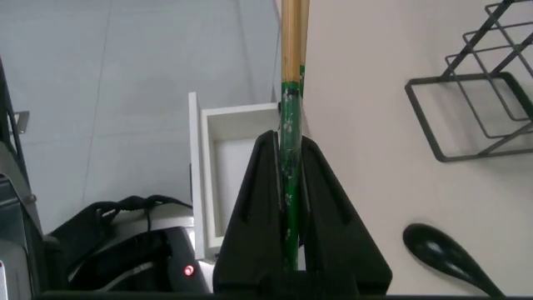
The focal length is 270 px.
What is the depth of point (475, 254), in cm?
30.6
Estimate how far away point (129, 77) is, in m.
1.302
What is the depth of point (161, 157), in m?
1.119
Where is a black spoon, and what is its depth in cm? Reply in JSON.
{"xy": [446, 256], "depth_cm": 27.0}
